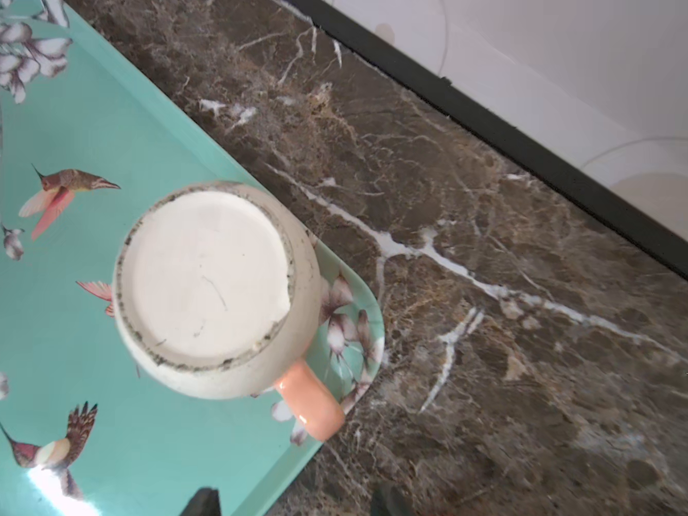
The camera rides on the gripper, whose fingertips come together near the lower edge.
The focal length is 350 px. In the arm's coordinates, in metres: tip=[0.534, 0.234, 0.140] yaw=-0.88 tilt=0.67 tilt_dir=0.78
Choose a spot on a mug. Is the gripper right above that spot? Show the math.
Mug: pixel (212, 282)
Where the gripper would land: (306, 437)
Gap right in the picture ≈ -0.031 m
Gap up in the picture ≈ 0.065 m
Picture right, in the arm's axes = (cos(yaw), sin(yaw)) = (cos(-0.88), sin(-0.88)) = (0.637, -0.771)
Picture up, in the arm's axes = (-sin(yaw), cos(yaw)) = (0.771, 0.637)
Move = gap right × picture right + gap up × picture up = -0.031 × (0.637, -0.771) + 0.065 × (0.771, 0.637) = (0.030, 0.065) m
Goal = tip + move = (0.534, 0.234) + (0.030, 0.065) = (0.564, 0.299) m
Distance to move = √(0.030² + 0.065²) = 0.072 m
Lined up (within 0.02 m)? 0.072 ≥ 0.02, so no
